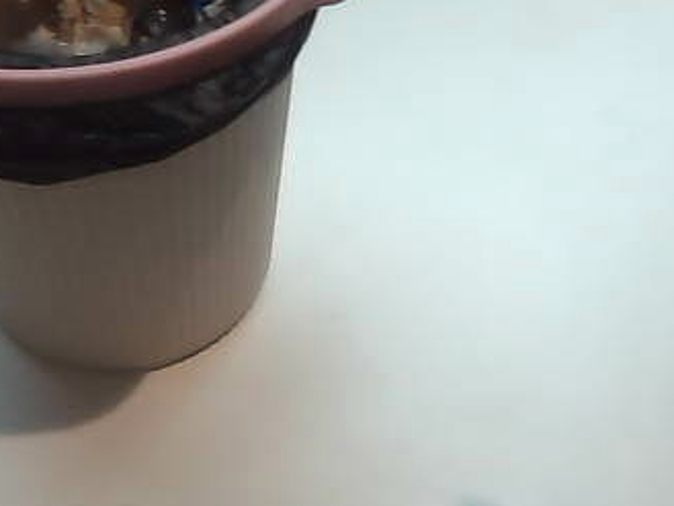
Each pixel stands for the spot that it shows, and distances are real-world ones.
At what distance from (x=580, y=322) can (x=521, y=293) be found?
0.132ft

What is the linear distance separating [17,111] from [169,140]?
0.188 ft

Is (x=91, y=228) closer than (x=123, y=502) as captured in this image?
Yes

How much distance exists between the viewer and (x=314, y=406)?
550 mm

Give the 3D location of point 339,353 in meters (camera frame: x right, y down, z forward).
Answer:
(0.001, 0.062, 0.574)

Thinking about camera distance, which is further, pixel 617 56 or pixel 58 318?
pixel 617 56

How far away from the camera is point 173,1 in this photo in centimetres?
41.5

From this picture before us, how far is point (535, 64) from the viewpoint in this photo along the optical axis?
75.4 centimetres

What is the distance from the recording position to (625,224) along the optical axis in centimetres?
65.4

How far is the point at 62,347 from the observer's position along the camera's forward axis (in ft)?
1.749

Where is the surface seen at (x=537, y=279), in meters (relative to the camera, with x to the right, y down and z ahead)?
(0.131, 0.018, 0.620)

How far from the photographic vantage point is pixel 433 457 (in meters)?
0.535

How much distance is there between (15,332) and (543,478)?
320 mm

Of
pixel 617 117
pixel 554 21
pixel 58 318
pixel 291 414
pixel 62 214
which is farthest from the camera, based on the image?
pixel 554 21

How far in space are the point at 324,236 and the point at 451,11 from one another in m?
0.269

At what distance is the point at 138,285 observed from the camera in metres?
0.477

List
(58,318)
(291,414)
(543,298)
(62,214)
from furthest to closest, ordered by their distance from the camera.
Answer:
(543,298) > (291,414) > (58,318) > (62,214)

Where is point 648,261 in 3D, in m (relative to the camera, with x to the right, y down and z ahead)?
(0.205, 0.006, 0.636)

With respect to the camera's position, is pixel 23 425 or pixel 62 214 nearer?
pixel 62 214

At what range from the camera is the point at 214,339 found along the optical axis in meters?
0.568

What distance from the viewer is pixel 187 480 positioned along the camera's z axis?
51.4 centimetres

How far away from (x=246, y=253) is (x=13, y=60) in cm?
21.1

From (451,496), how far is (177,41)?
0.989 feet
